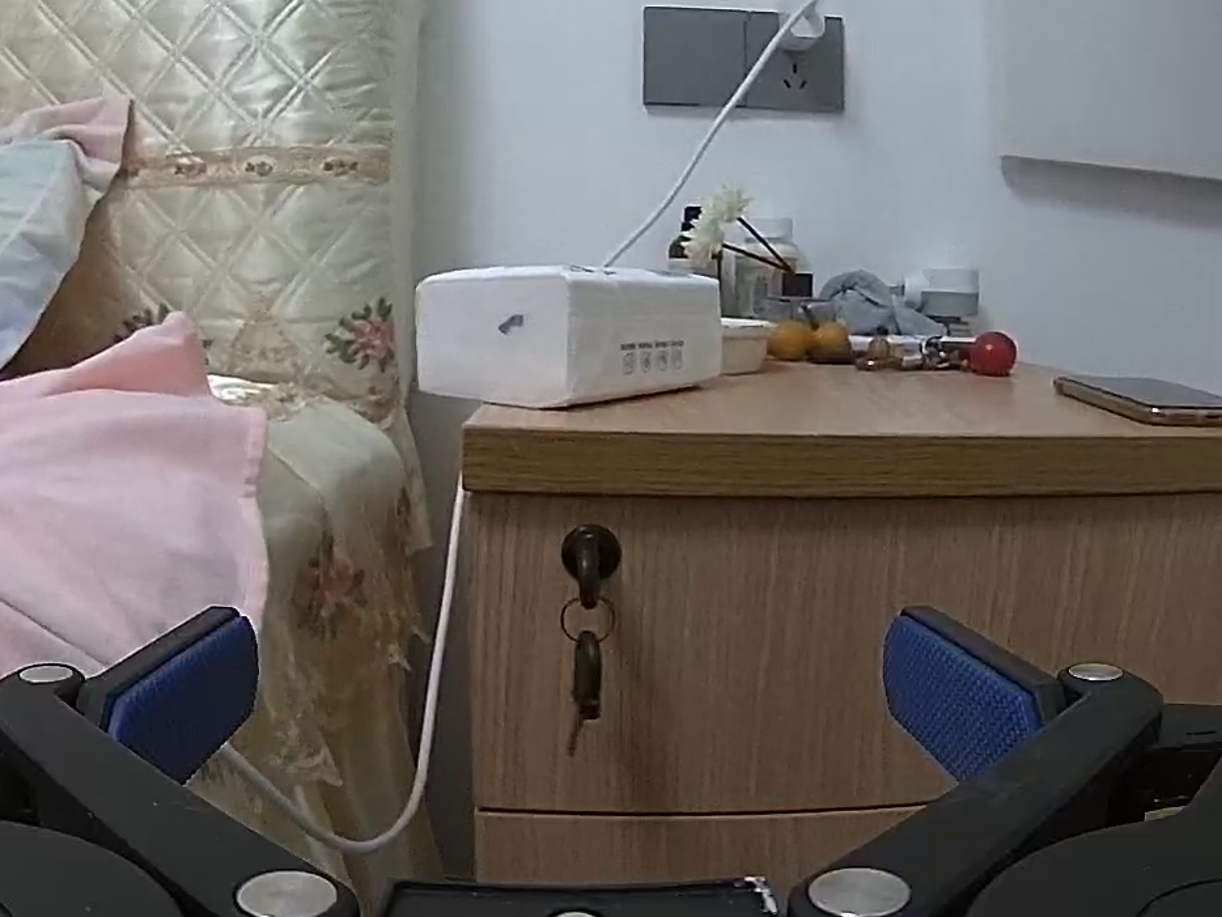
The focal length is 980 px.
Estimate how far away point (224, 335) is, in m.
0.660
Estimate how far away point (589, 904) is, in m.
0.060
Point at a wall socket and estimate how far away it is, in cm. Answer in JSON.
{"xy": [742, 62], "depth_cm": 77.0}
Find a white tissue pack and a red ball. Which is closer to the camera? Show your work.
White tissue pack: at (568, 336), depth ≈ 39.1 cm
Red ball: at (997, 356), depth ≈ 58.9 cm
Comparison: 39.1 < 58.9
Closer: white tissue pack
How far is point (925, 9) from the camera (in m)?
0.764
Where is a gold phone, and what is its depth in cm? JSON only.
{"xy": [1154, 402], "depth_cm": 39.1}
